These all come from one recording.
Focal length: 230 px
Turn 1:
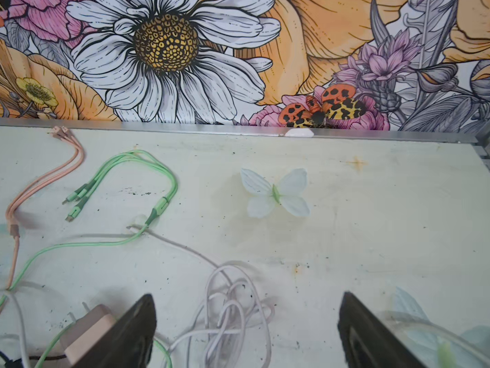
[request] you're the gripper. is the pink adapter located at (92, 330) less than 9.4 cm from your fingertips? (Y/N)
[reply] N
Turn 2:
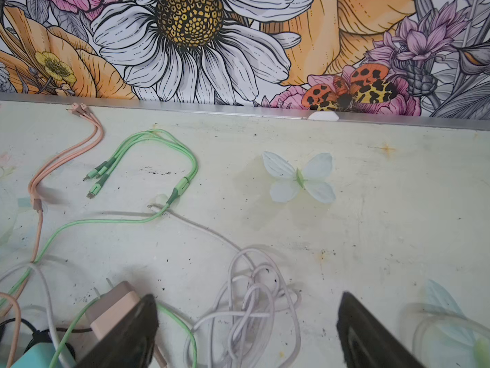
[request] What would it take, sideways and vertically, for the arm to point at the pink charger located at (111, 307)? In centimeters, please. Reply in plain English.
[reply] Along its own axes, the gripper should go toward the pink charger located at (111, 307) by 12.9 cm left and 11.8 cm down.
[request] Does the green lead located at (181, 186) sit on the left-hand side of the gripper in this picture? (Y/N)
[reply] Y
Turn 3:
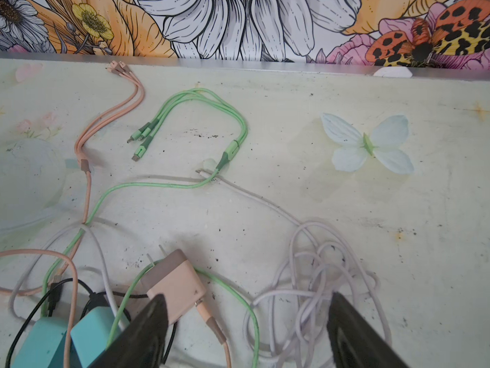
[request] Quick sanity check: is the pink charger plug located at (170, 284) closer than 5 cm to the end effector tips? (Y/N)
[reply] N
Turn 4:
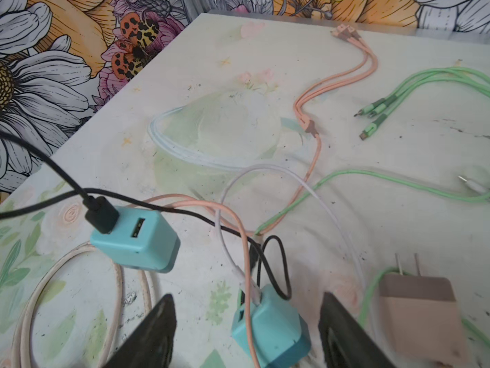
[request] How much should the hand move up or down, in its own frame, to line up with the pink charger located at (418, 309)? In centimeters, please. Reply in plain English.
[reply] Aligning the fingers with the pink charger located at (418, 309), as seen in the wrist camera, takes a vertical move of 5.5 cm down.
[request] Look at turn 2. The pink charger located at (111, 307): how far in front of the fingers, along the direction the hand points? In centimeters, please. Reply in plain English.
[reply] Moving straight along its axis, the tool tip reaches the level of the pink charger located at (111, 307) after 8.3 cm.
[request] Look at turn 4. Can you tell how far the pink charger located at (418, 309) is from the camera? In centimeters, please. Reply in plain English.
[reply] The distance between the lens and the pink charger located at (418, 309) is 15.2 cm.
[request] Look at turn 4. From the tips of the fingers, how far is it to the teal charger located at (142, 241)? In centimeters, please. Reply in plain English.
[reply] Distance from the claw tips to the teal charger located at (142, 241) is estimated at 7.0 cm.
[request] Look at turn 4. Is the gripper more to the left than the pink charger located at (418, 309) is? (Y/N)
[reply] Y
